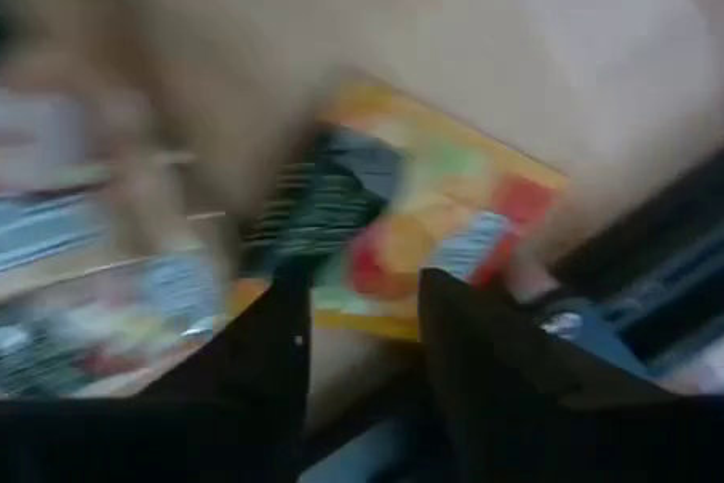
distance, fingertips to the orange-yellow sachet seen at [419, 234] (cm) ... 3
